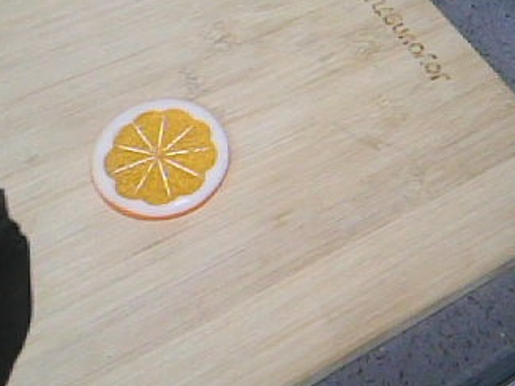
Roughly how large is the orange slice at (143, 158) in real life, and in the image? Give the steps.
Physical size ~ 5.6 cm
Edges: (93, 158), (228, 158)
Size in pixels = 228 - 93 = 135 px
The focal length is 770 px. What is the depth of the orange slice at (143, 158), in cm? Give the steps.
Depth = focal length * physical size / size in pixels = 770 * 5.6 / 135 = 31.9 cm
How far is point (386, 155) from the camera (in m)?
0.33
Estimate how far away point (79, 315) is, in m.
0.29
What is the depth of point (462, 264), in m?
0.31
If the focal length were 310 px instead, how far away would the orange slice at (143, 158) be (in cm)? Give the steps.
Depth = focal length * physical size / size in pixels = 310 * 5.6 / 135 = 12.9 cm
